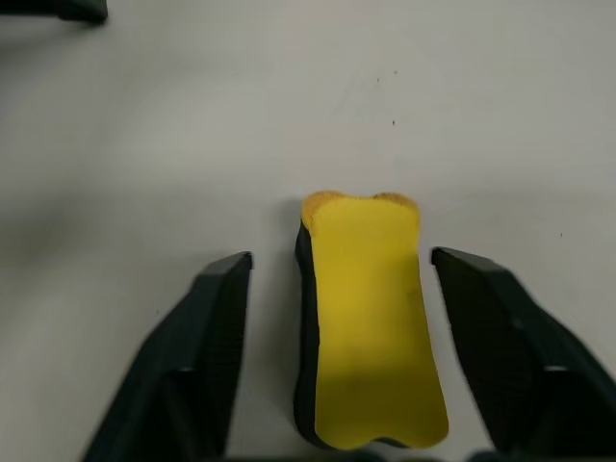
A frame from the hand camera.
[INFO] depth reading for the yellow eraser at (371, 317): 4 inches
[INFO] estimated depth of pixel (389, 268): 4 inches
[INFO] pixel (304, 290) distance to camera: 4 inches
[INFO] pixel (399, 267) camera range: 4 inches
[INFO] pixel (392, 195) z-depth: 5 inches
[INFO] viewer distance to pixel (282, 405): 4 inches
